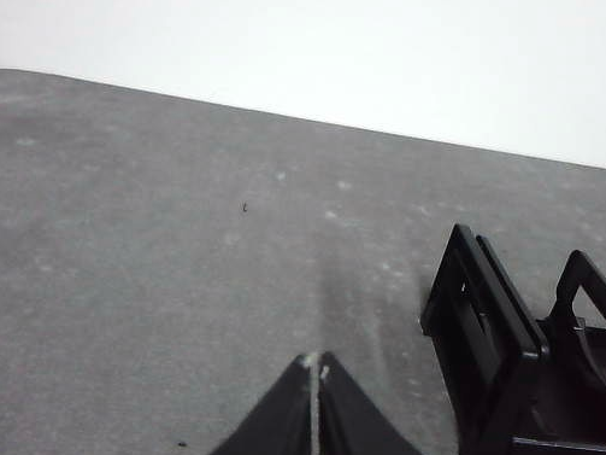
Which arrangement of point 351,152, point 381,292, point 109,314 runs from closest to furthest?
point 109,314
point 381,292
point 351,152

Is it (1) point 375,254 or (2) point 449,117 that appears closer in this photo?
(1) point 375,254

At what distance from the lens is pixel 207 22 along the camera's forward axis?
0.68m

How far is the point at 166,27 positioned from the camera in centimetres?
68.3

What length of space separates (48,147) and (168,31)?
0.794 ft

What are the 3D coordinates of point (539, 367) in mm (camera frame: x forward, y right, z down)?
(236, 103, 61)

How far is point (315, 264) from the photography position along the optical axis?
1.367ft

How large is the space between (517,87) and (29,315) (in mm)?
615

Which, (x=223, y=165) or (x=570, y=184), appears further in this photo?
(x=570, y=184)

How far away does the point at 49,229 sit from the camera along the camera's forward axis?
40.0 cm

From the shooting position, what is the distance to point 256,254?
41.7cm

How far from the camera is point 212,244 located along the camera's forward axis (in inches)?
16.51

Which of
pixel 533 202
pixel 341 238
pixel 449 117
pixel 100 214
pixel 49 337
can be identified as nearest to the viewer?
pixel 49 337

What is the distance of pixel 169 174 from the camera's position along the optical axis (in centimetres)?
51.6

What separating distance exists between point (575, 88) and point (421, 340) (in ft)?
1.63

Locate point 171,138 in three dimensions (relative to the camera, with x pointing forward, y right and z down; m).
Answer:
(0.598, -0.142, -0.096)

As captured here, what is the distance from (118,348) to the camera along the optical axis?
0.31m

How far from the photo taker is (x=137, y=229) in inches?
16.52

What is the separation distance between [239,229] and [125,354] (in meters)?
0.17

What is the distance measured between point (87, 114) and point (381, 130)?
0.36m

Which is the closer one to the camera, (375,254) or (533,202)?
(375,254)

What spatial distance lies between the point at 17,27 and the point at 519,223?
0.64 m

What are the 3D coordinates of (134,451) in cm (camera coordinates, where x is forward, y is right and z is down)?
(25.1, -7.7, 10.3)
